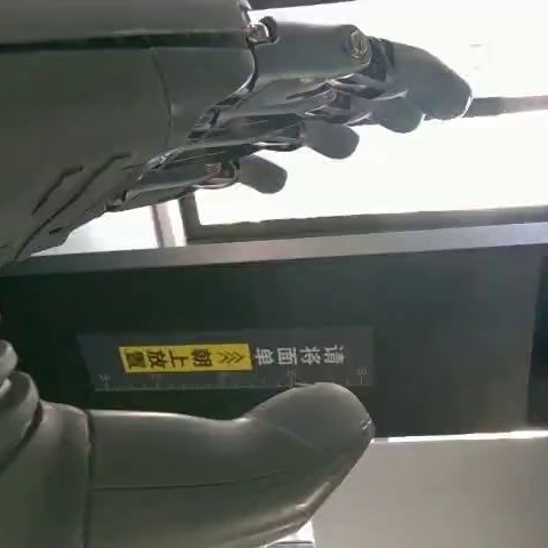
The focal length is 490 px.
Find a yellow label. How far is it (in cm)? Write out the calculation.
Location: (186, 359)
Edges: (121, 360), (250, 356)
Apparent size = sqrt((250 - 121)**2 + (360 - 356)**2) = 129 px
Real size ~ 8.9 cm
Distance = focal length * real size / apparent size = 490 * 8.9 / 129 = 33.8 cm
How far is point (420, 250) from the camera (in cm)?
28.3
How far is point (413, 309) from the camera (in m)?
0.297
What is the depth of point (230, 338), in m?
0.314
